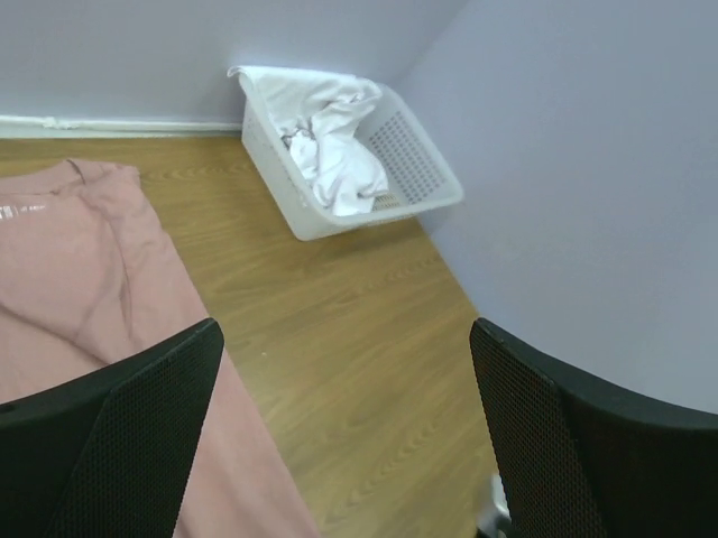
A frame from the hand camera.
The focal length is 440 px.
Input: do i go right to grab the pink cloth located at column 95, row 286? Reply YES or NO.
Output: NO
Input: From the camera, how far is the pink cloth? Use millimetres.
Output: 436
